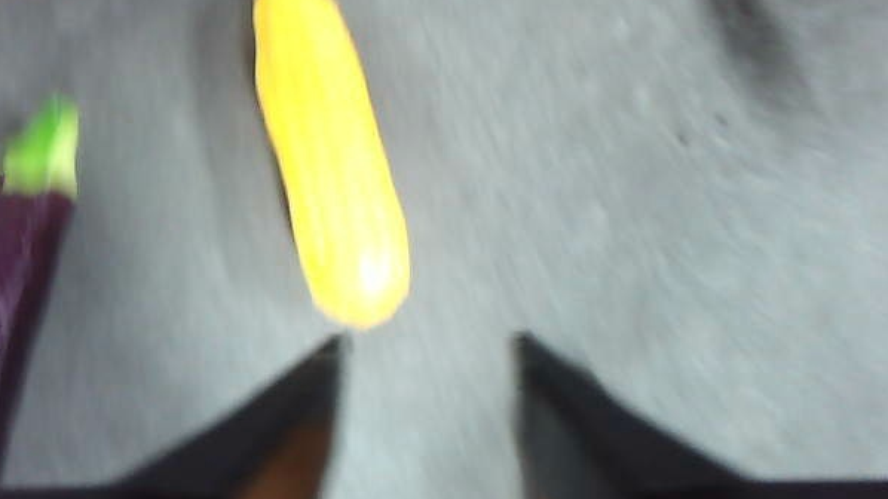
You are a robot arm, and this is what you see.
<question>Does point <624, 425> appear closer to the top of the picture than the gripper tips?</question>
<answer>No</answer>
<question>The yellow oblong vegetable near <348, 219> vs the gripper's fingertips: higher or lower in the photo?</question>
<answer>Higher</answer>
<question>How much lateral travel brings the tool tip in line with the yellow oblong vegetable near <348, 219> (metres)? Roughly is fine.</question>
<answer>Left 0.03 metres</answer>
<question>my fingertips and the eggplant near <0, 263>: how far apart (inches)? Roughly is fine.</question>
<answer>7 inches</answer>
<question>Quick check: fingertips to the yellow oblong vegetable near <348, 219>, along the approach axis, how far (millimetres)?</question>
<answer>127 millimetres</answer>
